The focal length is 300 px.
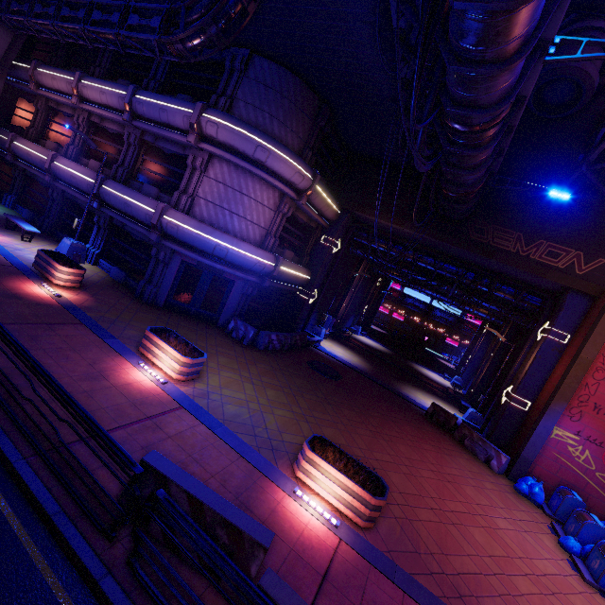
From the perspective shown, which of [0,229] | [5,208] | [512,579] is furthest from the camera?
[5,208]

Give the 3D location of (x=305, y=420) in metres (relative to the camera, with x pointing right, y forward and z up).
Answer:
(0.12, 10.58, -4.12)

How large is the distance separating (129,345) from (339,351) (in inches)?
627

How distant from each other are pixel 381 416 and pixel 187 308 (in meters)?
10.9

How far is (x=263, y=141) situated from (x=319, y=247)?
330 inches

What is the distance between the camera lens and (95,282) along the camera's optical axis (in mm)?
14414

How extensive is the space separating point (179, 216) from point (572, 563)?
18687mm

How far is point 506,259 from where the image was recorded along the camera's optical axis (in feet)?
51.6

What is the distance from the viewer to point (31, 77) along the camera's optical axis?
18797mm

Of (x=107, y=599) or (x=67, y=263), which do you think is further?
(x=67, y=263)

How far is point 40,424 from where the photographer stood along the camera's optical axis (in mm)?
5820

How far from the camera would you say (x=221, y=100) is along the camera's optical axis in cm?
1355

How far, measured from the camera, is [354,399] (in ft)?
48.2

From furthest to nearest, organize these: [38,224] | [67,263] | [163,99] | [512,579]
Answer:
[38,224] → [163,99] → [67,263] → [512,579]

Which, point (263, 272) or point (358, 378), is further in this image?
point (358, 378)

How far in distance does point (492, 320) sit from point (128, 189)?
30.1 m

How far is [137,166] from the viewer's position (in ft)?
53.2

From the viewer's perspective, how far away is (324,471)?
286 inches

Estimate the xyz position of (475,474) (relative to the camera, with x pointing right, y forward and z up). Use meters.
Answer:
(7.14, 12.52, -7.10)

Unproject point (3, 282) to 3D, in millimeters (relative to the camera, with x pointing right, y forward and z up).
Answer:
(-10377, 10492, 705)

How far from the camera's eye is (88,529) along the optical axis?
4504 mm

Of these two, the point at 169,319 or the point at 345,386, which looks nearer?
the point at 169,319

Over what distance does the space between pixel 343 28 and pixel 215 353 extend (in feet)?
41.7
